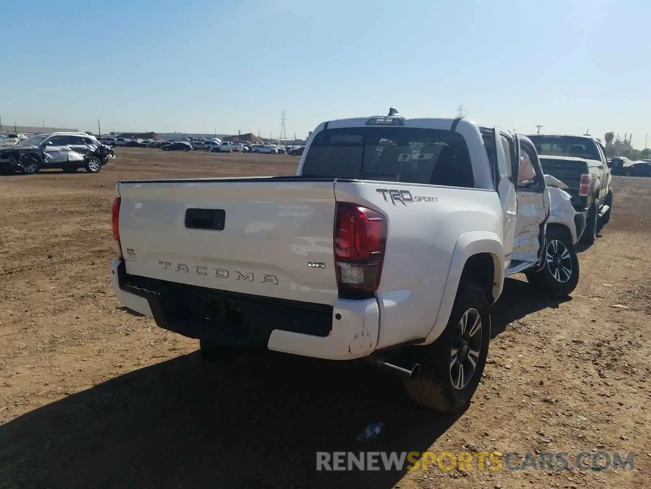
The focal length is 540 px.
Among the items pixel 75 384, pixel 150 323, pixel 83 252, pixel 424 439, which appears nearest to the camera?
pixel 424 439

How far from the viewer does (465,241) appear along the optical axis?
3611 millimetres

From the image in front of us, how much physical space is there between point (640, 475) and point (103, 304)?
5.30 metres

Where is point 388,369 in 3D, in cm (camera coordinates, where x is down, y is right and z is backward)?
(75, 38, -324)

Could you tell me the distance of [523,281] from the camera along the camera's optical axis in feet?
26.0

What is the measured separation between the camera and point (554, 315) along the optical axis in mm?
6277

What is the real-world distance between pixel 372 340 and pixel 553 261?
16.4ft

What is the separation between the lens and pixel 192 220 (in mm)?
3439

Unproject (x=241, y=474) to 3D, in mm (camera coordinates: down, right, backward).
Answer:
(1316, -481, -3105)

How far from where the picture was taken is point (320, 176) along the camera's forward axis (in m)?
5.11

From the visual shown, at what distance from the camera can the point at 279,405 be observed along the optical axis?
393 cm

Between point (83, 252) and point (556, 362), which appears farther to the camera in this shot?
point (83, 252)

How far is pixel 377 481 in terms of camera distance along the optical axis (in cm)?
314

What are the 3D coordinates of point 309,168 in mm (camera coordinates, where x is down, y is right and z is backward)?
(-742, -153, -5305)

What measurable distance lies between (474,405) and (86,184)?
709 inches

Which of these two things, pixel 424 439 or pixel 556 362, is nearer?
pixel 424 439

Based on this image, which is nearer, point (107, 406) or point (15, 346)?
point (107, 406)

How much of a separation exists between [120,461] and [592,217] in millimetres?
10279

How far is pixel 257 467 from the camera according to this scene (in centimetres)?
317

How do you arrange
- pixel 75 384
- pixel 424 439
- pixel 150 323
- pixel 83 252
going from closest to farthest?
pixel 424 439 → pixel 75 384 → pixel 150 323 → pixel 83 252

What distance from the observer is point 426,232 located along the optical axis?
10.6 feet

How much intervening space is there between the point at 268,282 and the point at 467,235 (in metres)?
1.43

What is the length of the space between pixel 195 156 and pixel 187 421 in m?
51.2
